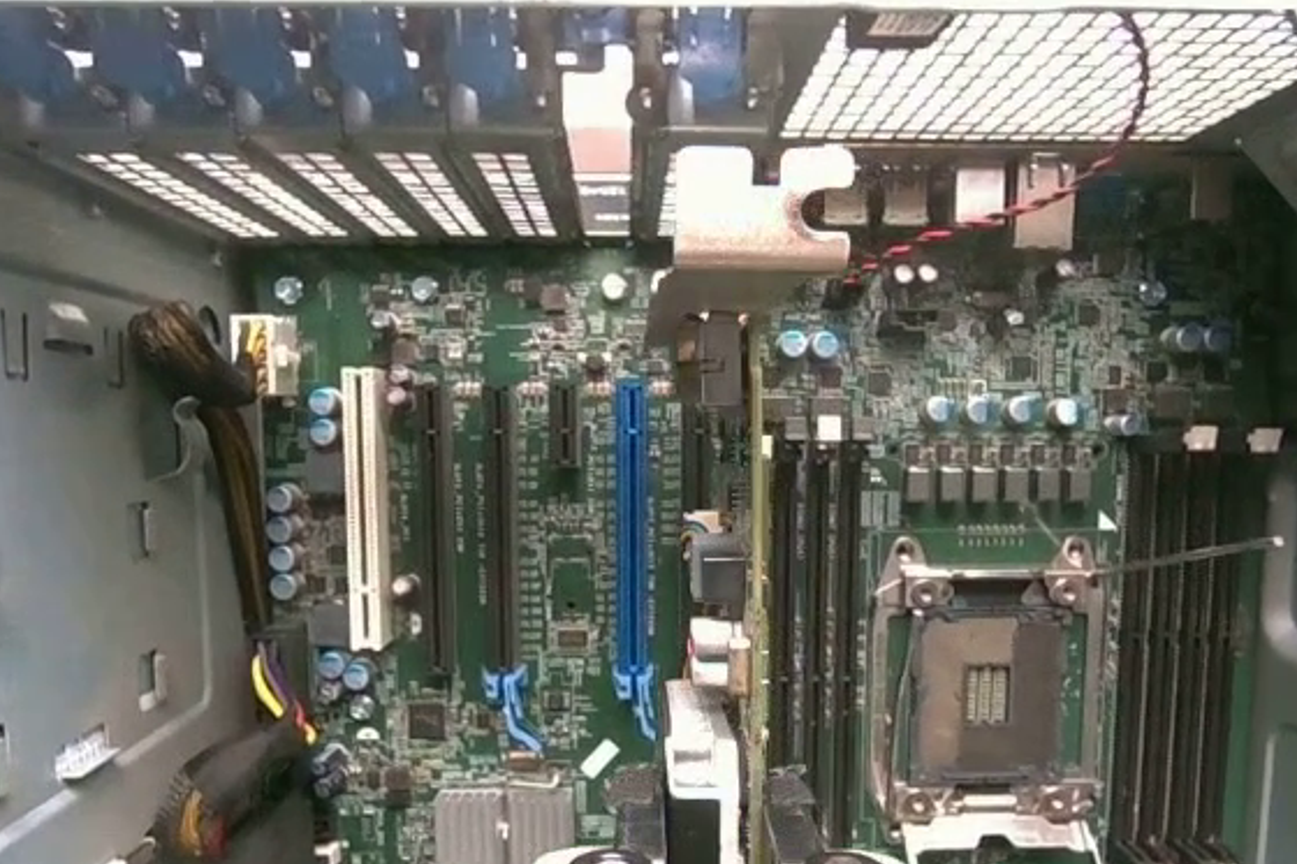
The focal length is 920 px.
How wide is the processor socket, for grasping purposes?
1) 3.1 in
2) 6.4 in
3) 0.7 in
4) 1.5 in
1)
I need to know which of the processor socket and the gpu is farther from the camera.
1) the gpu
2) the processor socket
2)
